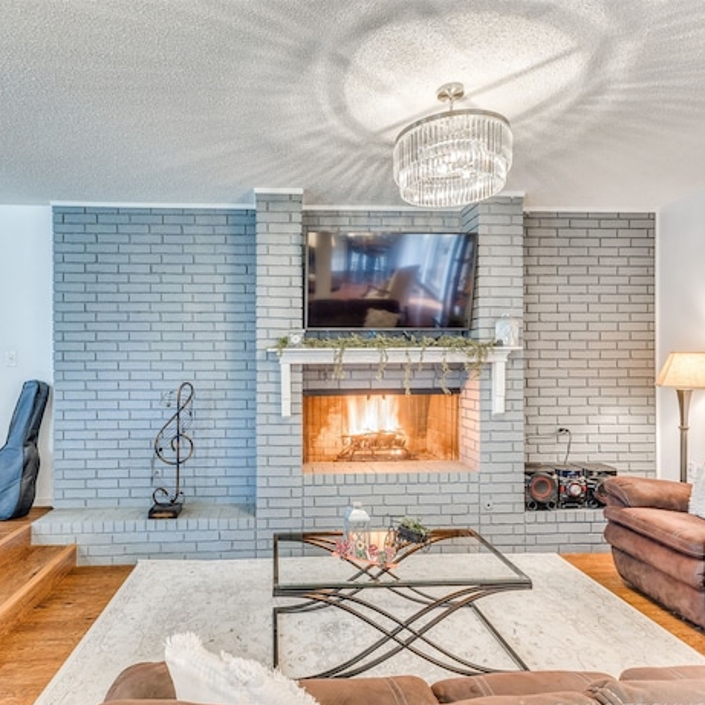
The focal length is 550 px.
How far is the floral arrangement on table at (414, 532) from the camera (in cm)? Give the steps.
Edges: (395, 531), (429, 531)
Physical span ≈ 15.9 cm
Apparent span = 429 − 395 = 34 px
Depth = focal length × physical span ÷ apparent span = 550 × 15.9 ÷ 34 = 257.2 cm
